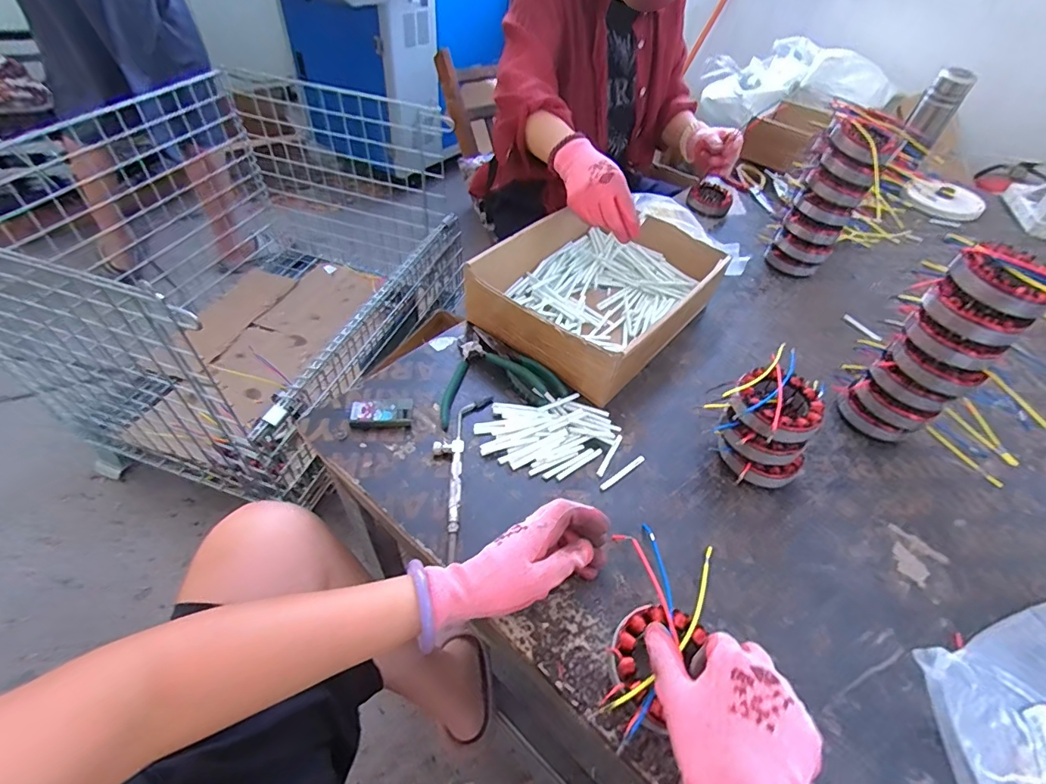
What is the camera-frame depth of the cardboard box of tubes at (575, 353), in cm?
67.0
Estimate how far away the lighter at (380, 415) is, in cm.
54.1
